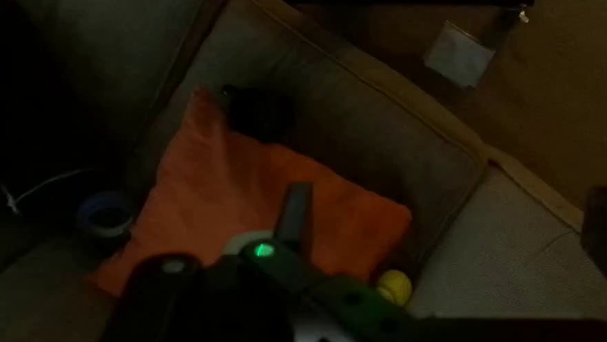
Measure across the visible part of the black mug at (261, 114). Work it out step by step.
Actual size ≈ 11.9 cm
Edge pixels: (226, 112), (294, 116)
Size in the image = √((294 - 226)² + (116 - 112)²) = 68 px
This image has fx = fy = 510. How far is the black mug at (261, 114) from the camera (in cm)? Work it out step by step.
Depth = focal length × actual size / size in the image = 510 × 11.9 / 68 = 89.2 cm
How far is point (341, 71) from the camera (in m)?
0.887
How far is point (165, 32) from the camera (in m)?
0.909
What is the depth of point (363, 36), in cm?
130.9
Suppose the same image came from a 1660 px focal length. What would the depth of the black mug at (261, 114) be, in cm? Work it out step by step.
Depth = focal length × actual size / size in the image = 1660 × 11.9 / 68 = 290.5 cm
